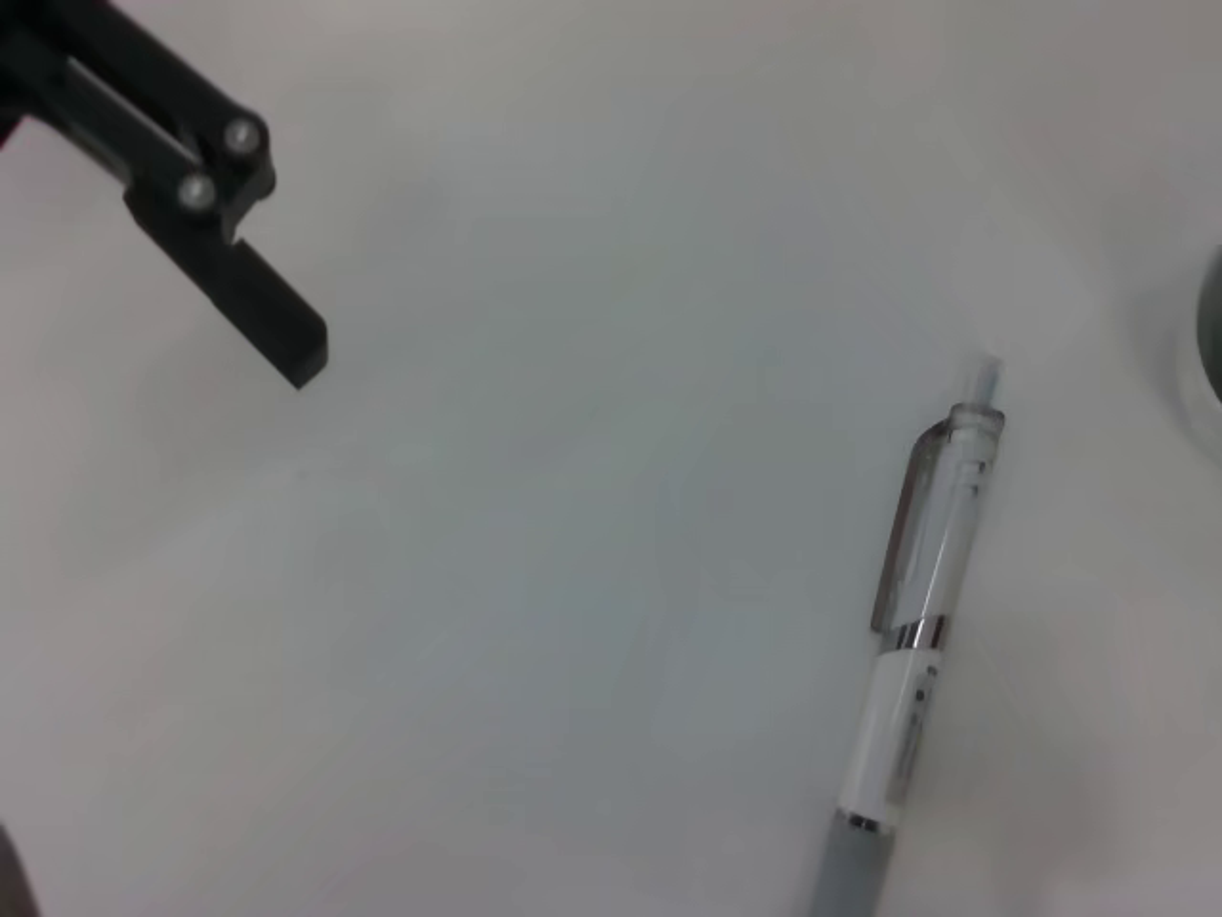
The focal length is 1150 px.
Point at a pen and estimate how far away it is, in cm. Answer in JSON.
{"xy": [957, 449], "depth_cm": 22.9}
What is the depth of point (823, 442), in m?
0.244
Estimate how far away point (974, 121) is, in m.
0.256
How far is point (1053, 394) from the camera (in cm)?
23.6
